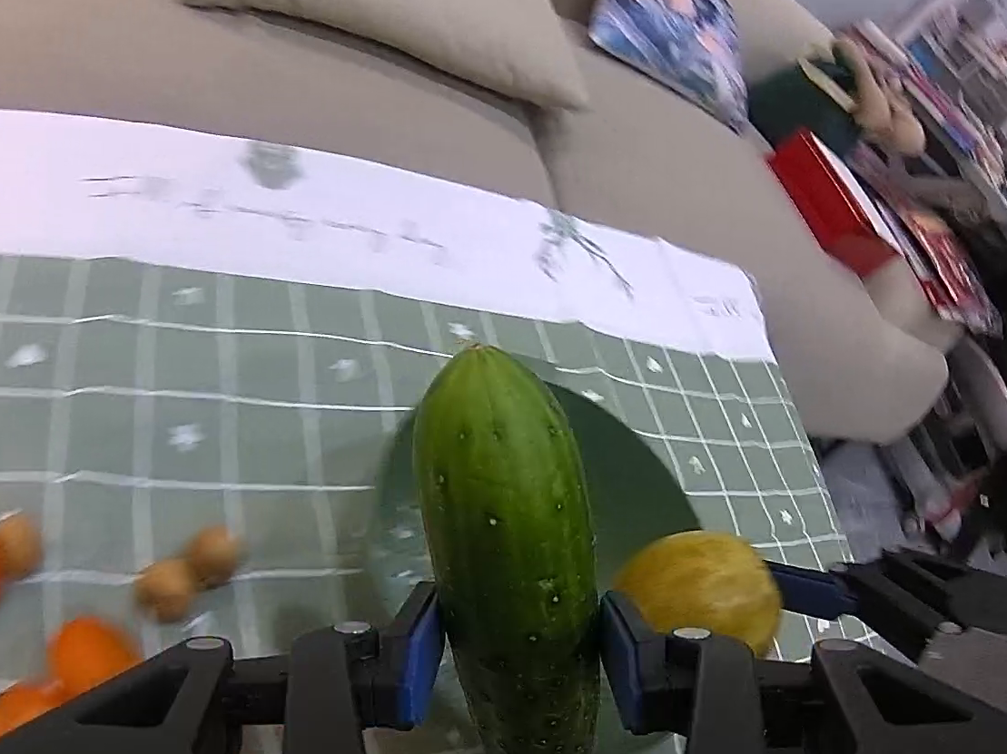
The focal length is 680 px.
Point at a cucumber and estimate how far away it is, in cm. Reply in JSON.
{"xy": [498, 460], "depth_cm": 11.4}
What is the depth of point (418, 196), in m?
0.511
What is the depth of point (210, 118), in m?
0.437
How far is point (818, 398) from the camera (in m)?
1.045
